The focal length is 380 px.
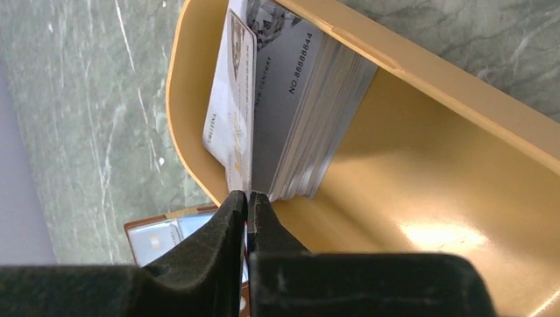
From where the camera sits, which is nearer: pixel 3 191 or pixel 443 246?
pixel 443 246

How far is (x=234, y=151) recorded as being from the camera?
18.1 centimetres

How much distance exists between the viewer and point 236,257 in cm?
9.5

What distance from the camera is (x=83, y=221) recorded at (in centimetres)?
50.9

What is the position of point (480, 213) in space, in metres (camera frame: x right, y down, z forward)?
(0.072, 0.020, 0.140)

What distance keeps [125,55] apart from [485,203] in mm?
288

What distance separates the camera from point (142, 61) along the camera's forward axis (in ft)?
0.97

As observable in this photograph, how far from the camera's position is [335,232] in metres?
0.18

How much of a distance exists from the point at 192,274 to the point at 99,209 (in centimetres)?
43.0

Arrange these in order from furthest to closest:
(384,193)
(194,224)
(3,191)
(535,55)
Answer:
(3,191) → (194,224) → (384,193) → (535,55)

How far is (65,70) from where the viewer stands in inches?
16.82

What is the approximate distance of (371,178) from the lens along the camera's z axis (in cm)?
16.9

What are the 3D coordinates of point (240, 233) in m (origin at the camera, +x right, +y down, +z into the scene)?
(-0.011, 0.021, 0.104)

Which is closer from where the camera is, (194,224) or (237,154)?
(237,154)

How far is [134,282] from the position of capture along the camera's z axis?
0.03m

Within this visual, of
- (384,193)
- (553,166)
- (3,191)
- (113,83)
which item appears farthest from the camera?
(3,191)

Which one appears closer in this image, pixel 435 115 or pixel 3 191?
pixel 435 115

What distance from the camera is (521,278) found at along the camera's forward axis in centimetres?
13.5

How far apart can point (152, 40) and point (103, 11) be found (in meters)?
0.09

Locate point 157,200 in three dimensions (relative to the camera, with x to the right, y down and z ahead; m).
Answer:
(-0.109, 0.037, 0.331)

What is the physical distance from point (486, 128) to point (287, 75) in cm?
7.4

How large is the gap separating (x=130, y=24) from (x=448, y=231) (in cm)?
27.1

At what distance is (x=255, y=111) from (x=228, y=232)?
0.241 feet
